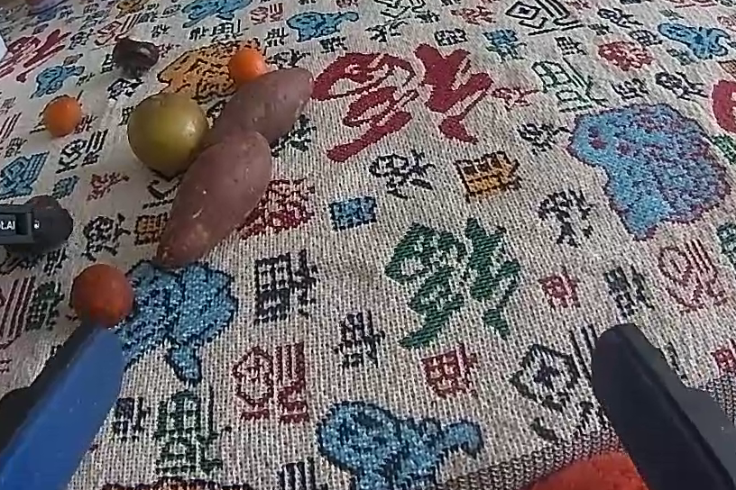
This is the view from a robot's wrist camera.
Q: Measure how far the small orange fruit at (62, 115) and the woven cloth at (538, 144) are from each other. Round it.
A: The woven cloth at (538, 144) lies at a distance from the small orange fruit at (62, 115) of about 14 in.
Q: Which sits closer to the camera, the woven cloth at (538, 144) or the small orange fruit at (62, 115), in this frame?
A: Weighing the woven cloth at (538, 144) against the small orange fruit at (62, 115) for camera distance, the nearer is the woven cloth.
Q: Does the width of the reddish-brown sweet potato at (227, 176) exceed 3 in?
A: no
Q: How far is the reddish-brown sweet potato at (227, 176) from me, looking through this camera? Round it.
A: The camera is separated from the reddish-brown sweet potato at (227, 176) by 11 in.
